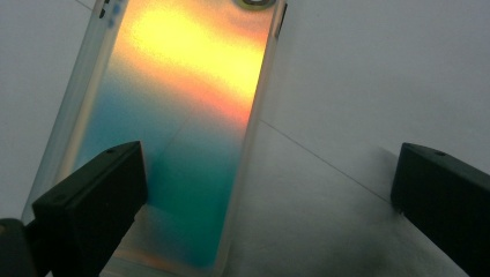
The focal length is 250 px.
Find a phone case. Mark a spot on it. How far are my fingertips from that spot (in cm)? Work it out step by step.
Where the fingertips would meet: at (264, 152), depth ≈ 11.2 cm
Phone case: at (165, 84), depth ≈ 10.3 cm
Forward = object depth - fingertip depth = 10.3 - 11.2 = -0.9 cm
Right of the fingertips ≈ -4.1 cm
Down from the fingertips ≈ -2.8 cm
Total distance = √(forward² + right² + down²) = √((-0.9)² + (-4.1)² + (-2.8)²) = 5.0 cm
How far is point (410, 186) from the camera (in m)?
0.075
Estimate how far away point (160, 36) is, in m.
0.105
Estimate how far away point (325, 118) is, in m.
0.099
